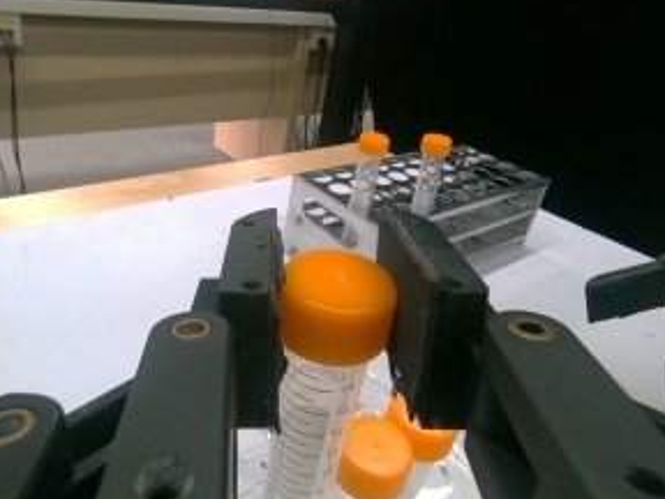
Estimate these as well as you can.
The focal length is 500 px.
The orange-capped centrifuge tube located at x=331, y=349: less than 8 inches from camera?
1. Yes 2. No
1.
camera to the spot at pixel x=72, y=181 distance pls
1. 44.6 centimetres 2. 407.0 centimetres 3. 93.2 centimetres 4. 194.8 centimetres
4.
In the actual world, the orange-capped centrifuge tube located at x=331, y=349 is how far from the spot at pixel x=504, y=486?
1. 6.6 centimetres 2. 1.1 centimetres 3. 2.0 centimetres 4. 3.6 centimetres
4.
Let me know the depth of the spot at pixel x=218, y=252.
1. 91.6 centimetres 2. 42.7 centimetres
2.
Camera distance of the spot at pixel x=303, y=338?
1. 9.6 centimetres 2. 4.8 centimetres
1.
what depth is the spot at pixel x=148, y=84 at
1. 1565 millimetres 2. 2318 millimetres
1.
